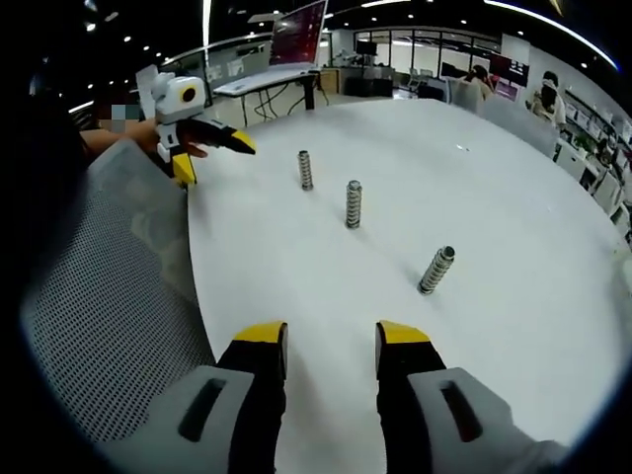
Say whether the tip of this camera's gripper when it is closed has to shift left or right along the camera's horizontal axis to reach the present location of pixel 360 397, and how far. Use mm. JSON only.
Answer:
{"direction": "right", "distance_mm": 24}

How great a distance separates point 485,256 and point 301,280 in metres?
0.213

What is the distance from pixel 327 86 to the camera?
443.5 centimetres

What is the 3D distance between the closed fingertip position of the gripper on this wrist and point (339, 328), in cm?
4.1

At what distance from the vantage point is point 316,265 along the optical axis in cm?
20.8

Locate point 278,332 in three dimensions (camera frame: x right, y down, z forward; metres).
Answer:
(-0.023, 0.050, 0.095)

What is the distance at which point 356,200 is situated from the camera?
0.211m

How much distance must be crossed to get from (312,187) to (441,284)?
0.217 metres

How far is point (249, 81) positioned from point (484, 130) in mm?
833

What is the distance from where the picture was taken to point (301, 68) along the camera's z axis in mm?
477

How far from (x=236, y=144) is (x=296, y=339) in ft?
0.914

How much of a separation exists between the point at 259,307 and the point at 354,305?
8.7 cm

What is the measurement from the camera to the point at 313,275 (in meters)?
0.200

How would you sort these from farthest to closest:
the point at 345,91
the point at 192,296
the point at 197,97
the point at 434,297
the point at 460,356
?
the point at 345,91, the point at 197,97, the point at 192,296, the point at 434,297, the point at 460,356

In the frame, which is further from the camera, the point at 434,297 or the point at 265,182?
the point at 265,182

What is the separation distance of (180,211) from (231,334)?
0.826 ft

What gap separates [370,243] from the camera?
0.726ft

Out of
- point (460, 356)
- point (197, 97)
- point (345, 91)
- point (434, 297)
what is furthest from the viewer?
point (345, 91)

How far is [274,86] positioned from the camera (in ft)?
1.443

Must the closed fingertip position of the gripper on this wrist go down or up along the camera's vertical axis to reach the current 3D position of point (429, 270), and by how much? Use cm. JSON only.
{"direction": "up", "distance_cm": 3.1}

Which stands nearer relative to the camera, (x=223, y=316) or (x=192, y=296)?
(x=223, y=316)

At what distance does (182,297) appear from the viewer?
20.1cm

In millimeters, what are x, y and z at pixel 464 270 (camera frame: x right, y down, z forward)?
(150, 39, 185)

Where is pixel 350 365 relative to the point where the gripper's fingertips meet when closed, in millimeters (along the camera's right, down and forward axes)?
(16, 41, 13)

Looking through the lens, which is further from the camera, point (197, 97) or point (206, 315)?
point (197, 97)

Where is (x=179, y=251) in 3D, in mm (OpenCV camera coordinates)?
(-205, 25, 245)

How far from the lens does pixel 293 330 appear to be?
0.534ft
